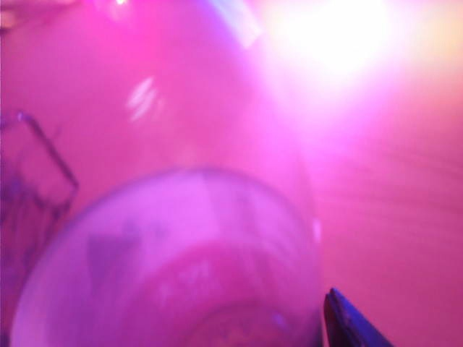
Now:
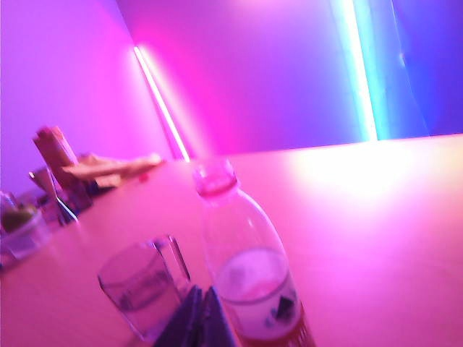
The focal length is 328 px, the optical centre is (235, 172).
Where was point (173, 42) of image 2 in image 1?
out of view
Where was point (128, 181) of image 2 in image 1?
[28, 23]
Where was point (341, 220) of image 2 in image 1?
[347, 102]
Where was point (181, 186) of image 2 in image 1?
[101, 34]
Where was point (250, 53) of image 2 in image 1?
out of view
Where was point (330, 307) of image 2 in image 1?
[328, 264]
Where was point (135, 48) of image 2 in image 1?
out of view
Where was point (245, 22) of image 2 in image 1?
out of view
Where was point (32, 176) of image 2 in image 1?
out of view
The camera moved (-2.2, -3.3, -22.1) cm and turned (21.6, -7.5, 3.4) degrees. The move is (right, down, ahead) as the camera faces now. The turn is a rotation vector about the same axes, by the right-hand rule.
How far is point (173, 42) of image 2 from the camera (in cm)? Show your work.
Same point in image 1: out of view, so can't triangulate
Depth by eye ~ 237.6 cm
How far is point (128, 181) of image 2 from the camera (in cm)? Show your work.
Same point in image 1: (28, 23)
Lens distortion: small
Without the rotation = (28, 23) rotated by (-21.6, 7.5, -3.4) degrees = (94, 170)
Parallax in x = 94 - 128 = -34 px
Pixels from centre = 94 - 235 = -141 px
Depth = (focal length * move right - pixels from centre * move ahead) / parallax = (328 * (-2.2) - (-141) * (-22.1)) / (-34) = (-721.6 - 3116.1) / (-34) = -3837.7 / (-34) = 112.9 cm
